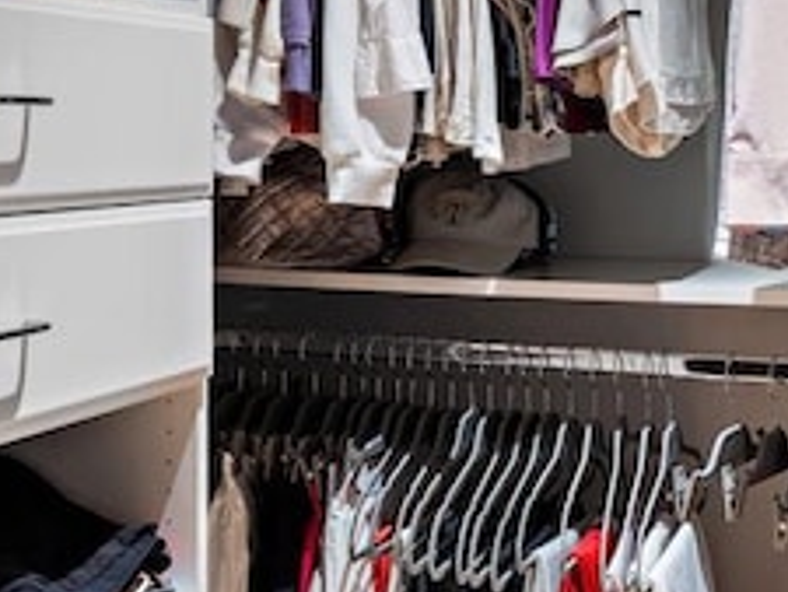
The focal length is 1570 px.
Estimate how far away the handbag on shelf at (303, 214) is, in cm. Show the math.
Edge pixels: (218, 211), (387, 211)
Physical span ≈ 21.9 cm
Span in pixels = 387 − 218 = 169 px
Depth = focal length × physical span / span in pixels = 1570 × 21.9 / 169 = 203.4 cm
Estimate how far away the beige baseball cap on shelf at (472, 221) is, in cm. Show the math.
Edge pixels: (395, 220), (551, 220)
Physical span ≈ 20.3 cm
Span in pixels = 551 − 395 = 156 px
Depth = focal length × physical span / span in pixels = 1570 × 20.3 / 156 = 204.3 cm
